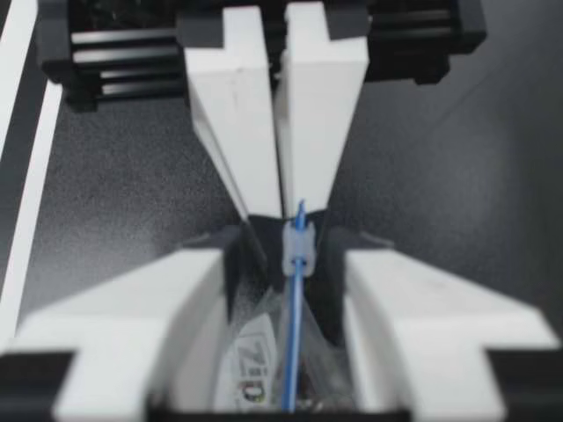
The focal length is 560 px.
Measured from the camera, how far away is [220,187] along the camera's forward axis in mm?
304

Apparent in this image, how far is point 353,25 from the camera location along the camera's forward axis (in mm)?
140

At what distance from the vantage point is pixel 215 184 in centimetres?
30.5

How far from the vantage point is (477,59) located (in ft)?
1.200

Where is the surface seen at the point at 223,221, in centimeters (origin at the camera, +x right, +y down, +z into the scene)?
(-2.9, 0.1, 29.4)

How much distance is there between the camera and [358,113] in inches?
13.27

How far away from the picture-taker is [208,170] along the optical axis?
0.309 meters

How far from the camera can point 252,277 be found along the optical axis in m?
0.279

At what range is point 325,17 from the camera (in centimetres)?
14.0

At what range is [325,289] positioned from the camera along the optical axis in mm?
292
